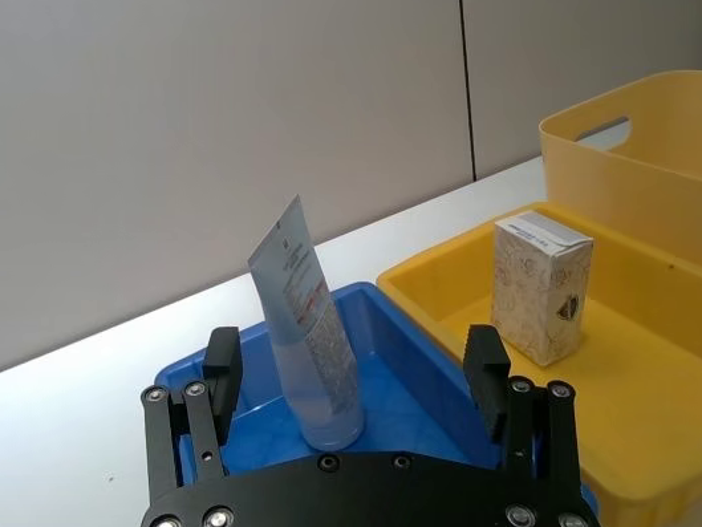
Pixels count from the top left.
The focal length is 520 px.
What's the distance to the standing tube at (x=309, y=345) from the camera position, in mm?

268 millimetres, roughly.

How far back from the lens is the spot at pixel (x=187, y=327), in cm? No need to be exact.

49 centimetres.

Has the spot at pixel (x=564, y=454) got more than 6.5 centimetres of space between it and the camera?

Yes

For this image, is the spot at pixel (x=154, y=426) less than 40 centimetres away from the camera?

Yes

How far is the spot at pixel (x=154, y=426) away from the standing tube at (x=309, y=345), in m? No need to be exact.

That's roughly 0.13 metres.

